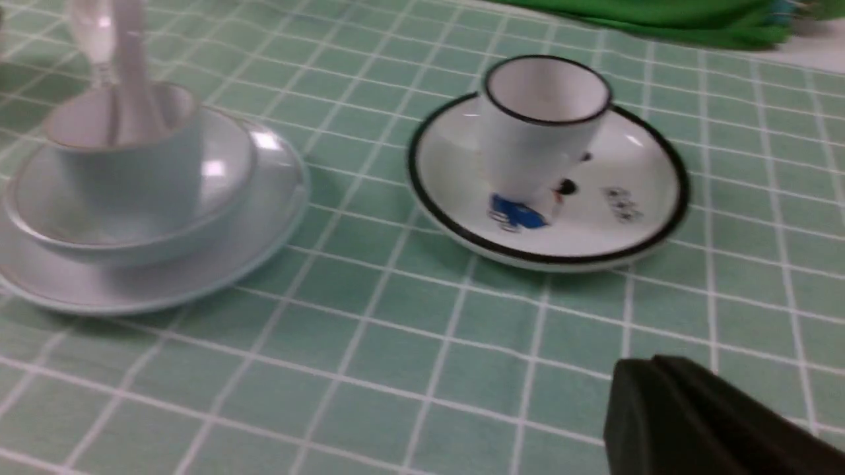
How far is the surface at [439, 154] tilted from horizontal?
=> Approximately 32 deg.
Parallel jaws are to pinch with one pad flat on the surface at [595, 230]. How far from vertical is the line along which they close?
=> Approximately 3 deg.
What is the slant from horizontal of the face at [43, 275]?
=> Approximately 10 deg.
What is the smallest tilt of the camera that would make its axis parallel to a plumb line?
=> Approximately 44 deg.
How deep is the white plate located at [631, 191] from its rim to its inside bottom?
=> Approximately 18 millimetres.
